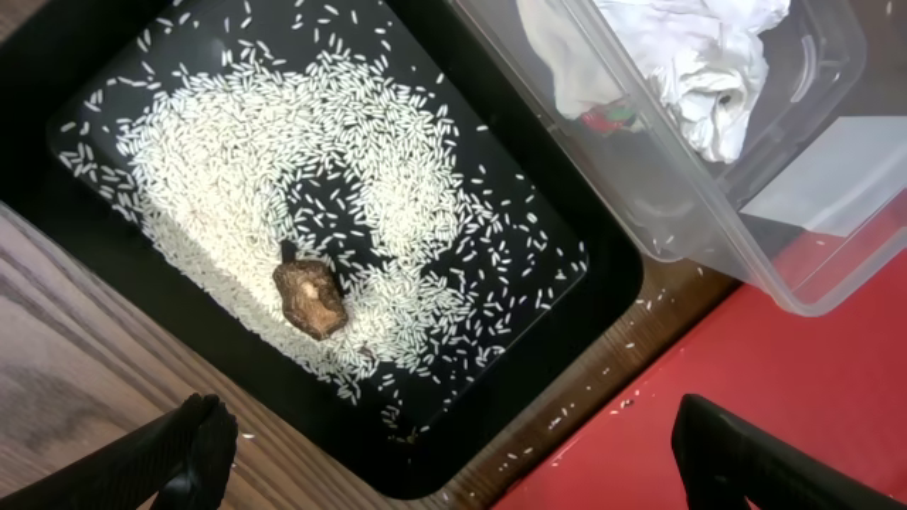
Can you tell me if the brown root-like stick seen at (303, 278) is right or left of the black tray seen at (74, 36) in this shot?
=> Right
To get the brown root-like stick seen at (303, 278) to the black tray seen at (74, 36), which way does it have to go in the frame: down or up?
=> Up
